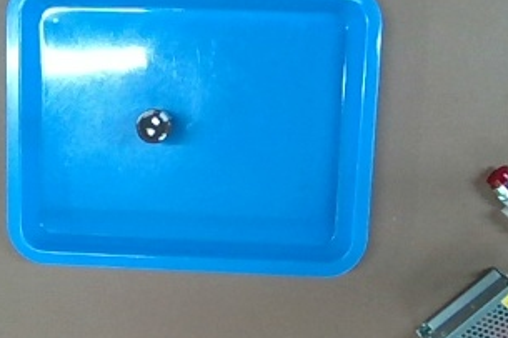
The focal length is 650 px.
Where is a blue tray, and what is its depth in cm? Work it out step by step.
Position in the image: (75, 217)
Edges: (5, 115), (376, 131)
Span in the image = sqrt((376 - 5)^2 + (131 - 115)^2) = 371 px
Real span ≈ 33.6 cm
Distance from the camera = focal length * real span / span in the image = 650 * 33.6 / 371 = 58.9 cm
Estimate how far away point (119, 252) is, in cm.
60.8
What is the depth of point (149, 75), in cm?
60.6
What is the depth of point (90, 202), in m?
0.62
